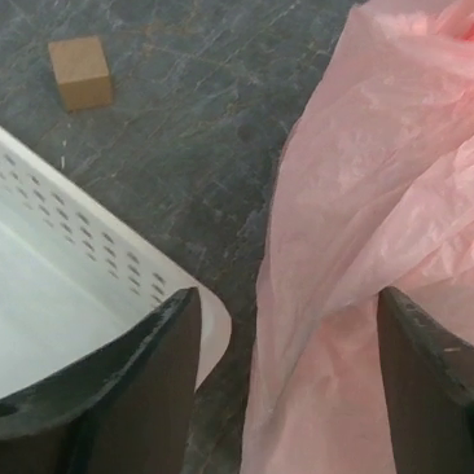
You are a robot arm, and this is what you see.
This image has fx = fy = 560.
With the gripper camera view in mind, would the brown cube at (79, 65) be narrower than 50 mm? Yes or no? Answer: Yes
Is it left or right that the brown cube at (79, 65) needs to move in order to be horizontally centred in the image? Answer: right
